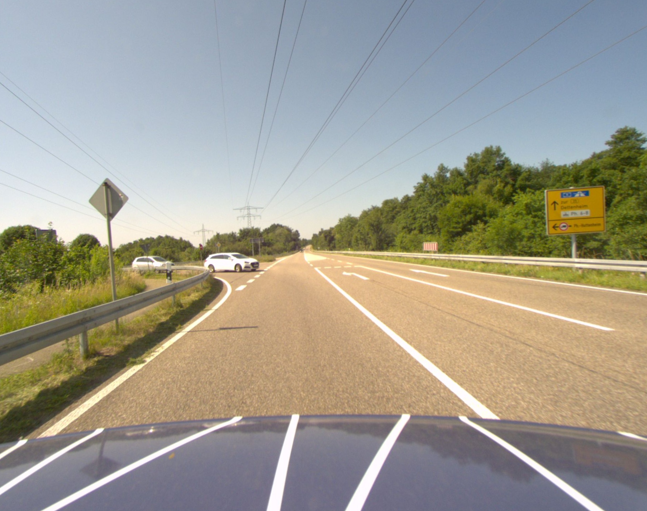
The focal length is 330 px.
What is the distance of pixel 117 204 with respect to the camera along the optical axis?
5.68 meters

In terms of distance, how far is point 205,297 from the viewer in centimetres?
1093

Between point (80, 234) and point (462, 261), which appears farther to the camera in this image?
point (80, 234)

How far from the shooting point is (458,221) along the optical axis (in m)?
34.8

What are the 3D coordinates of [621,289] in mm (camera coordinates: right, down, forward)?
(8487, 970, 10155)

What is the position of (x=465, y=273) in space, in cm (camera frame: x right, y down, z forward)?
(707, 91, 1714)

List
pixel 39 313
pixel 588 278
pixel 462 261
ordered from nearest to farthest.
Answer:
pixel 39 313 < pixel 588 278 < pixel 462 261

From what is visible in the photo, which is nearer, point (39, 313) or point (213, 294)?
point (39, 313)

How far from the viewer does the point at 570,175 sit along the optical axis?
45665mm

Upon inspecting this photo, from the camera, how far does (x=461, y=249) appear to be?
95.1 feet

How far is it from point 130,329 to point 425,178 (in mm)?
67696

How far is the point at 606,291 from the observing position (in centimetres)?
1045

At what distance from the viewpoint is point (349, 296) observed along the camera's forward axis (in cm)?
1105

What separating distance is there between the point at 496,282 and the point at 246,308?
384 inches

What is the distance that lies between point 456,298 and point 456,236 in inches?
1085

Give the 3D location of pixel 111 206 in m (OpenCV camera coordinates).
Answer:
(-3.92, -0.90, 5.69)

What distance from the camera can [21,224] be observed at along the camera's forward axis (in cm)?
5227

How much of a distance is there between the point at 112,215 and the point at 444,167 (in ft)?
194

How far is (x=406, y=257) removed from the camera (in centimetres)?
3002

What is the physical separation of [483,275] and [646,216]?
1229 centimetres

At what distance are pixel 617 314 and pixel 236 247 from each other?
2414 inches

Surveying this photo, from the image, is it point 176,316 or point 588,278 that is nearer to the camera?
point 176,316

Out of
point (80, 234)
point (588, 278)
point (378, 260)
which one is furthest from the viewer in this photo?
point (80, 234)
